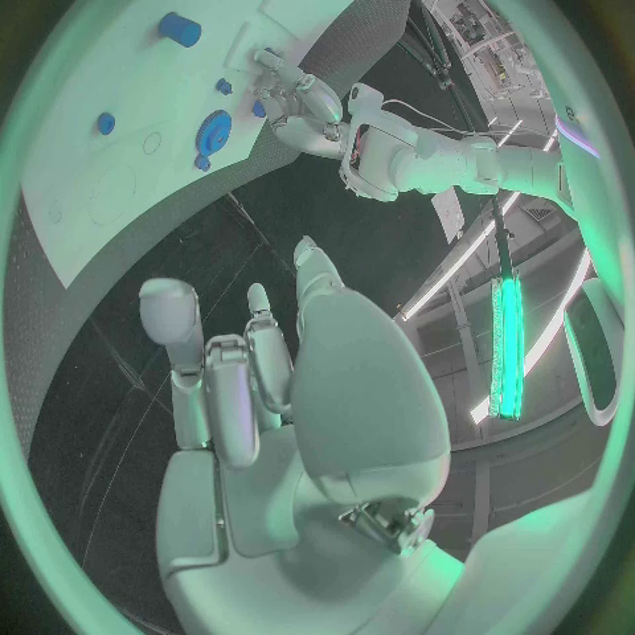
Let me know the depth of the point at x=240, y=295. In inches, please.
34.6 in

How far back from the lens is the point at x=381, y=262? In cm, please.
111.1 cm

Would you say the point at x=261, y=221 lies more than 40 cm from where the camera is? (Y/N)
Y

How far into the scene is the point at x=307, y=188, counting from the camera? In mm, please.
900 mm

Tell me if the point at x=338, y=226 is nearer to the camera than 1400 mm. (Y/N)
Y

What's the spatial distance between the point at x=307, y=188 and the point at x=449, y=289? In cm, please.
269.9 cm

